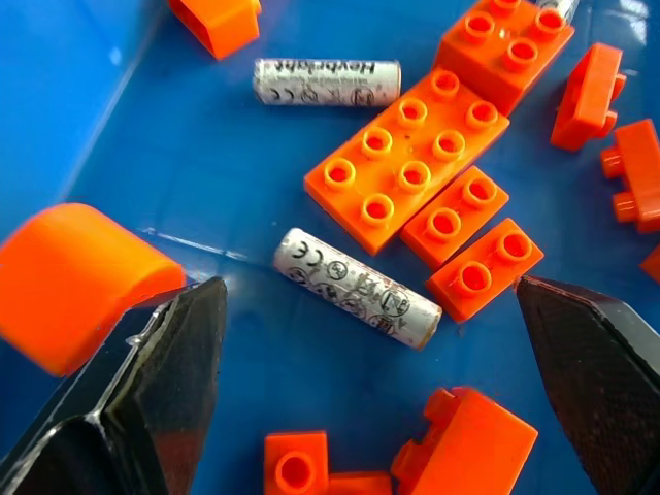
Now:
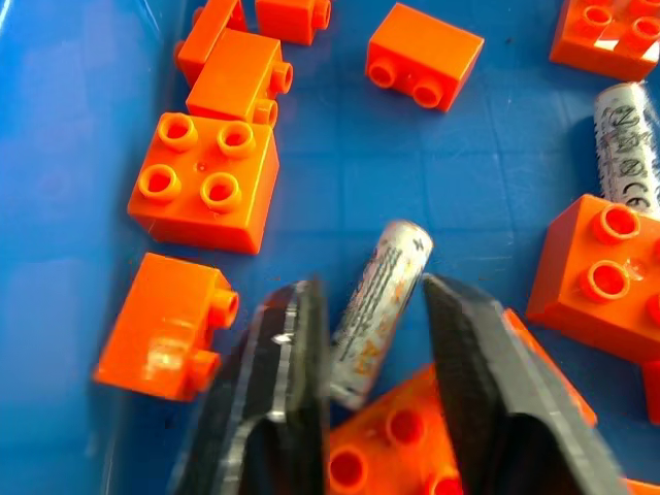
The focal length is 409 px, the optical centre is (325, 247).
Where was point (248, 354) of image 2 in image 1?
on the gripper
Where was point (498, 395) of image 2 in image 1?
on the gripper
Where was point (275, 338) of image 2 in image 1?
on the gripper
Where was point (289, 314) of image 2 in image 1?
on the gripper
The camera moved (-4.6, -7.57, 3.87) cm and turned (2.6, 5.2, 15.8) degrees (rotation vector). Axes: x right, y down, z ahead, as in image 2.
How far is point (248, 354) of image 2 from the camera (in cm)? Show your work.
In image 1: it moves with the camera, so can't triangulate
Estimated depth ≈ 6.7 cm
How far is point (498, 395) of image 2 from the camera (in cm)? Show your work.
In image 1: it moves with the camera, so can't triangulate
Estimated depth ≈ 6.0 cm
